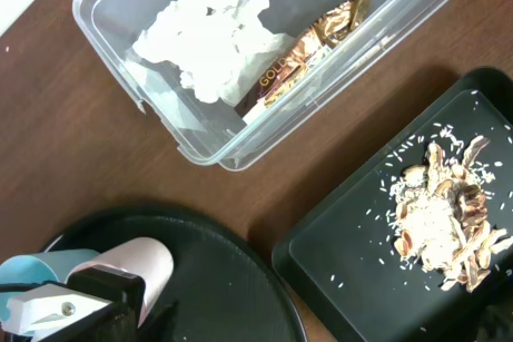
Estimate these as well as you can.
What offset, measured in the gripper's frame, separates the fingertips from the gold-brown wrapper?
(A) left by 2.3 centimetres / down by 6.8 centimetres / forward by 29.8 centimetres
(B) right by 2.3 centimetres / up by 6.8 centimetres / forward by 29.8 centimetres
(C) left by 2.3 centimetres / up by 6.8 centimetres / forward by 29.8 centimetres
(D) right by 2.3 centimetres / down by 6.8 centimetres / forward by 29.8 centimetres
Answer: (B)
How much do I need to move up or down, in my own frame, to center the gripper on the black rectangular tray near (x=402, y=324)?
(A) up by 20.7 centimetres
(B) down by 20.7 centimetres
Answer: (B)
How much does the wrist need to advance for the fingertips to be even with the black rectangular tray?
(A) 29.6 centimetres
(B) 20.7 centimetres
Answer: (B)
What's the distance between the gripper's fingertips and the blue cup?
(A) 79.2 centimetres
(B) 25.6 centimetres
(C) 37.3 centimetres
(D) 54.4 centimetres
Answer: (C)
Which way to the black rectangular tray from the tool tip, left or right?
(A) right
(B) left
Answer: (A)
